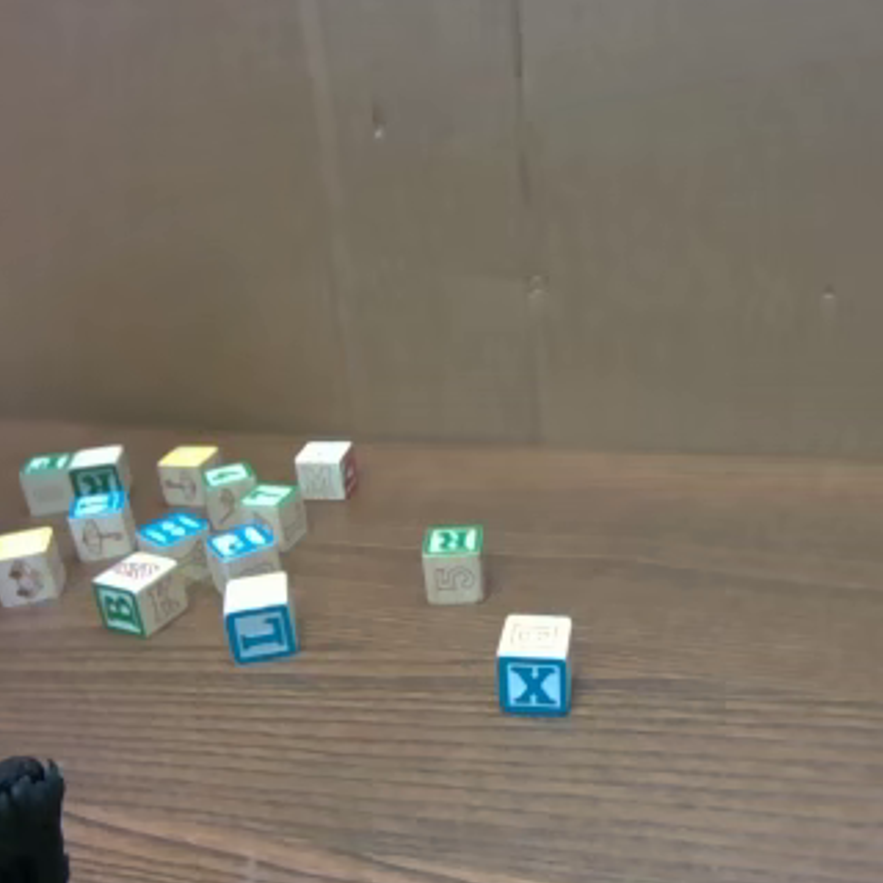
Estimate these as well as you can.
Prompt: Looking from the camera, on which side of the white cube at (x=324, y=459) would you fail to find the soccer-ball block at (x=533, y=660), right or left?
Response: left

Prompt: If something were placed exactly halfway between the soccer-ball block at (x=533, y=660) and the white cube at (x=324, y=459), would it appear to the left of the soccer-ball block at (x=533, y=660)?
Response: yes

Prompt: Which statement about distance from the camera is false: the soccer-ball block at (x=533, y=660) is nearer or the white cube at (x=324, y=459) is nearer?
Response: the white cube is nearer

